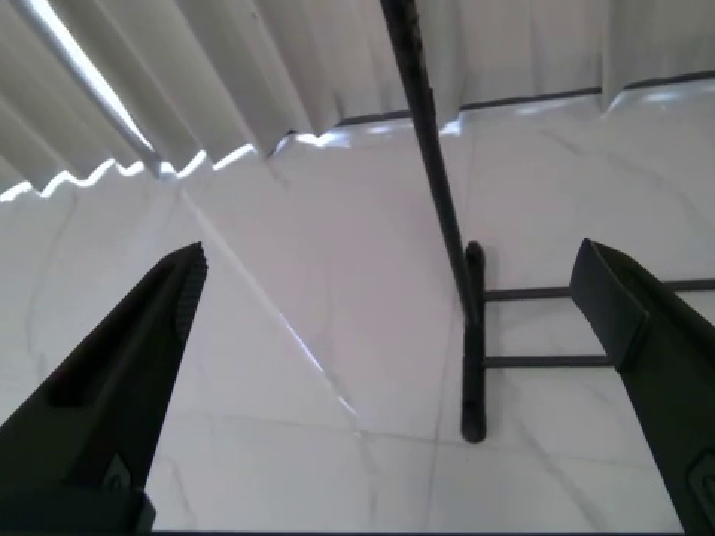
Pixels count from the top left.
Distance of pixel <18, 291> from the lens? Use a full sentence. Seen from the camera, pixel <18, 291> lies at a depth of 1.43 meters.
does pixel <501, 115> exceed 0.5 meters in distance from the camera Yes.
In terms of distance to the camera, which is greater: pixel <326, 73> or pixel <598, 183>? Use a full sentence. In this photo, of pixel <326, 73> and pixel <598, 183>, the more distant one is pixel <326, 73>.
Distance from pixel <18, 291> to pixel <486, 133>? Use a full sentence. The Euclidean distance from pixel <486, 133> to pixel <18, 291> measures 1.43 meters.
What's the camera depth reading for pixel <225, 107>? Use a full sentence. The range from the camera to pixel <225, 107> is 1.39 meters.
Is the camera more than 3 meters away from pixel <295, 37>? No.
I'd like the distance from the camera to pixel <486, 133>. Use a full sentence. From where the picture was taken, pixel <486, 133> is about 1.25 meters away.
